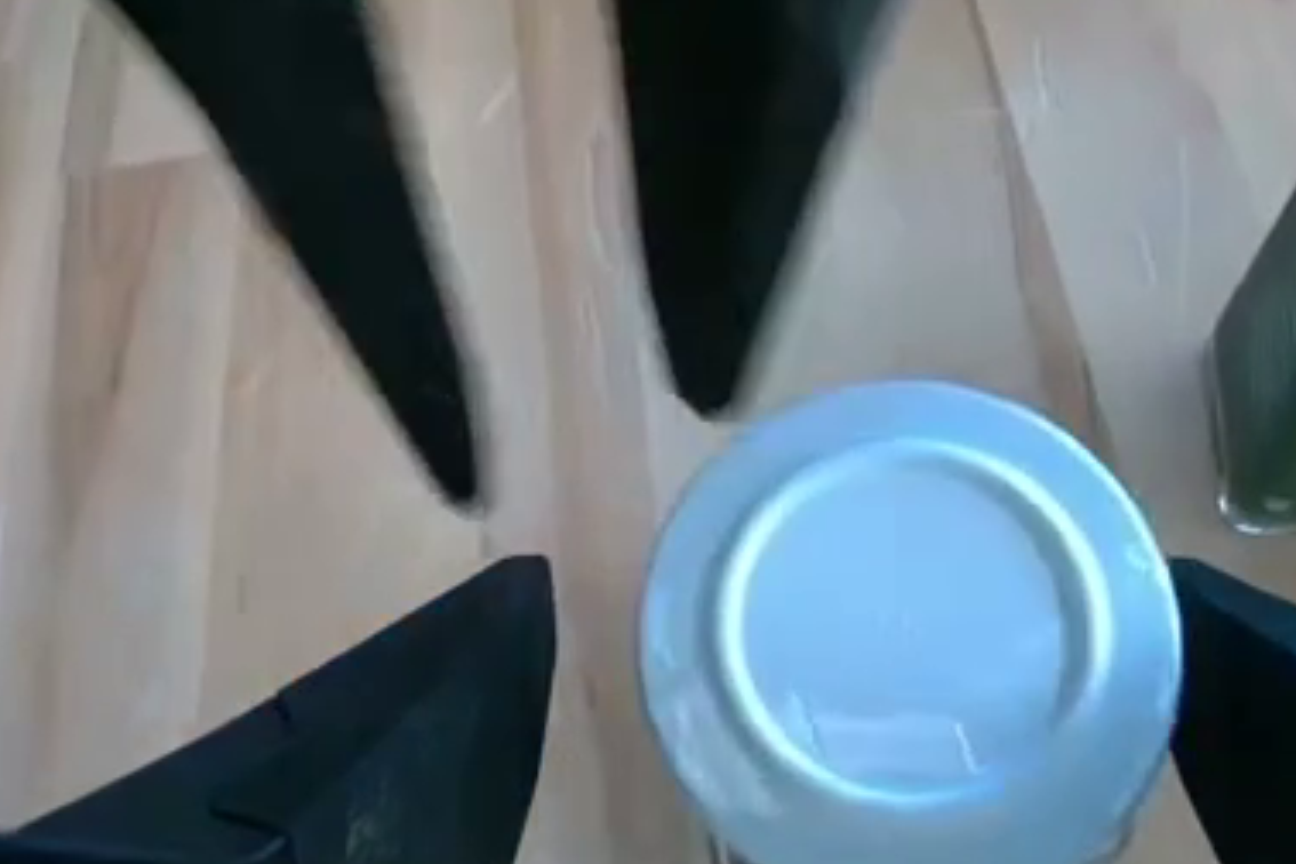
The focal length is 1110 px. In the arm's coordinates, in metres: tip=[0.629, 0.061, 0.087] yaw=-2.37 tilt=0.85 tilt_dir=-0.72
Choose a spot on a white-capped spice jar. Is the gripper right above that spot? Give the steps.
White-capped spice jar: at (910, 646)
Going straight down, the gripper lands at: (858, 599)
Offset right in the image ≈ 0.004 m
Offset up in the image ≈ -0.009 m
Image right, in the arm's axes = (cos(yaw), sin(yaw)) = (cos(-2.37), sin(-2.37)) = (-0.717, -0.697)
Image up, in the arm's axes = (-sin(yaw), cos(yaw)) = (0.697, -0.717)
Move = offset right × image right + offset up × image up = 0.004 × (-0.717, -0.697) + (-0.009) × (0.697, -0.717) = (-0.009, 0.004) m
New position = tip + move = (0.629, 0.061) + (-0.009, 0.004) = (0.620, 0.065) m
Length of the move = √((-0.009)² + 0.004²) = 0.010 m
Lined up (within 0.02 m)? 0.010 < 0.02, so yes
